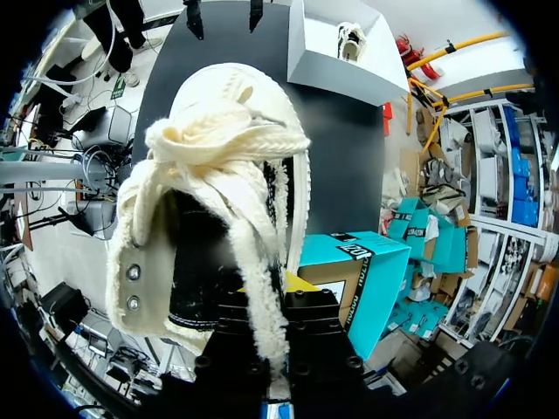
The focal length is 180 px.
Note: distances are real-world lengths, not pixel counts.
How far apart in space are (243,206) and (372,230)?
512 millimetres

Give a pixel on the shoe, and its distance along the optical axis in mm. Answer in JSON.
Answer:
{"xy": [219, 175], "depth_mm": 69}

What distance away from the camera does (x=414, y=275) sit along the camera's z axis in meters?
1.338

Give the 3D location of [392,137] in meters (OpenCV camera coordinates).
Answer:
(0.990, -0.622, 1.327)

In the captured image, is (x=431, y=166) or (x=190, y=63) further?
(x=431, y=166)

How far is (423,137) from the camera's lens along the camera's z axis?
1.362 meters

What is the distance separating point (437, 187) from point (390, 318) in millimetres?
1307

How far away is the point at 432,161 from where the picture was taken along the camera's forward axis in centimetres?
120.0

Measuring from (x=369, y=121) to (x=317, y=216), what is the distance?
0.316 meters

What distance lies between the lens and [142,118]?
0.320 m

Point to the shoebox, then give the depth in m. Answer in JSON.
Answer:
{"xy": [367, 271], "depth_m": 0.469}

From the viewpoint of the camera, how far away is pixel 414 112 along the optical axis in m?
1.386

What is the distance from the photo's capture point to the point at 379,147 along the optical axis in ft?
1.522

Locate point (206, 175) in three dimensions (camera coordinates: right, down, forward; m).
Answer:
(-0.030, -0.013, 0.069)

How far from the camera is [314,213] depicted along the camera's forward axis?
1.447ft

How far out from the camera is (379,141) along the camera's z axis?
46.2 cm

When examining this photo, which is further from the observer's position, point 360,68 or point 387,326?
point 387,326

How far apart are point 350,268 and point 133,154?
2.167 ft

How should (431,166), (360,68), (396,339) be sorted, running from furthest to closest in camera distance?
1. (396,339)
2. (431,166)
3. (360,68)
